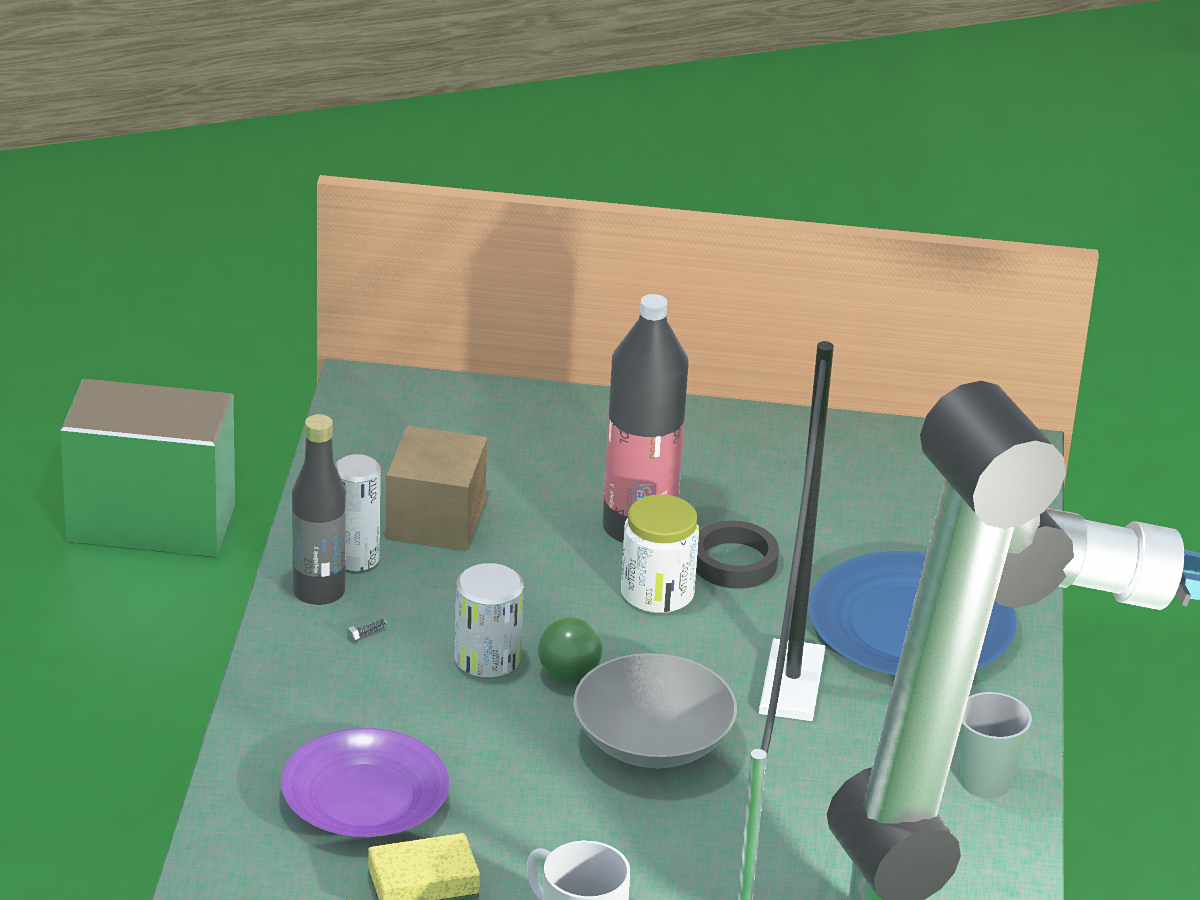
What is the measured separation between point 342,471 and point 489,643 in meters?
0.28

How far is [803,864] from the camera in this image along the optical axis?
3630 mm

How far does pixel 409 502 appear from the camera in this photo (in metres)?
4.03

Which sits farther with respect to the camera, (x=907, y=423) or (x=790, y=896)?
(x=907, y=423)

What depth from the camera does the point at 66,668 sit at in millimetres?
4855

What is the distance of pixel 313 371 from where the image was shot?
549.4 centimetres

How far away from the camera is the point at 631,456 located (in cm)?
400.7

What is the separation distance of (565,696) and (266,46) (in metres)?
2.50

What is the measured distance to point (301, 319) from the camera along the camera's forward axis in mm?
5616

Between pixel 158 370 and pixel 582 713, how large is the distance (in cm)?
188.7

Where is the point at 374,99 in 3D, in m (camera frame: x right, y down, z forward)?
(-0.402, -0.624, 6.208)

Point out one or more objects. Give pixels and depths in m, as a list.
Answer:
- sponge (424, 870): 3.545 m
- bottle (318, 519): 3.887 m

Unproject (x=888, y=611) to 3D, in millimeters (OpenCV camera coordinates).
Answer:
(330, 185, 3988)

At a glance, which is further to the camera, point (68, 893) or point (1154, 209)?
point (1154, 209)

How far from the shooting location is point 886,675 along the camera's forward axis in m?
3.90

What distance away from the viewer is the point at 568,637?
381.9cm

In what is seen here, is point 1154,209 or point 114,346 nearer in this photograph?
point 114,346

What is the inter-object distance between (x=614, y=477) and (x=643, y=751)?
405 mm
